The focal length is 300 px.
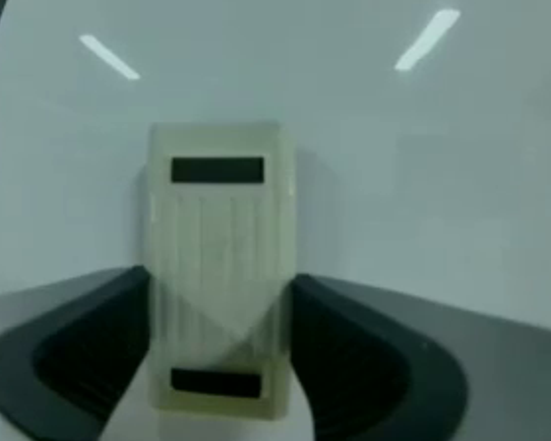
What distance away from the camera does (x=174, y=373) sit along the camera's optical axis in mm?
112

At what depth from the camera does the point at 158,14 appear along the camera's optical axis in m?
0.130

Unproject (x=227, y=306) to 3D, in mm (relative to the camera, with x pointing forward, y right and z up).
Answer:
(106, -16, -30)

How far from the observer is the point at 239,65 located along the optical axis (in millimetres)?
134

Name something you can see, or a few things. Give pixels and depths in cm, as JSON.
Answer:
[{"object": "whiteboard", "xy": [439, 14], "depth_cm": 13.4}, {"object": "cream eraser", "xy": [225, 247], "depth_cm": 10.2}]

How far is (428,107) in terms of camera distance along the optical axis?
13.8 cm

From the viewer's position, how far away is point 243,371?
11.3 centimetres

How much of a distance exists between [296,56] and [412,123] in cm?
6.7

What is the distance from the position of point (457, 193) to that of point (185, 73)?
15.0 cm

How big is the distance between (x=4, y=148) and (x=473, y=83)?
275 mm

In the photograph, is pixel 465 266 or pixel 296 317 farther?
pixel 465 266

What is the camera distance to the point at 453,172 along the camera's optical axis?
14.1 centimetres

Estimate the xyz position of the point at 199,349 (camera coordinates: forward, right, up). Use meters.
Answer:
(0.111, -0.026, -0.048)

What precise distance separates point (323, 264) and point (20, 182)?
171 mm

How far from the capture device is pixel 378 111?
13.7cm

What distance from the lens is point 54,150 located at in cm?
13.6

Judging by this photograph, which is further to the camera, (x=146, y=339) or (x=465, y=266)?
(x=465, y=266)
